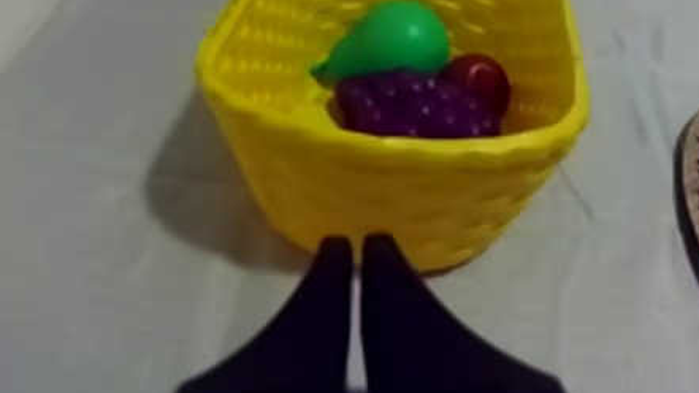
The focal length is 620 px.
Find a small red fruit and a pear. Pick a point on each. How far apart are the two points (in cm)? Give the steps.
Small red fruit: at (479, 78), depth: about 37.7 cm
Pear: at (389, 38), depth: about 38.9 cm
Difference in the image plane: about 6.2 cm
Depth difference = 38.9 - 37.7 = 1.2 cm
Straight-line distance = sqrt(difference in the image plane^2 + depth difference^2) = sqrt(6.2^2 + 1.2^2) = 6.3 cm
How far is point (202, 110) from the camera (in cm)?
41.3
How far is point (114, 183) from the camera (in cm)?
35.9
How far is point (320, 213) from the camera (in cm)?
27.7
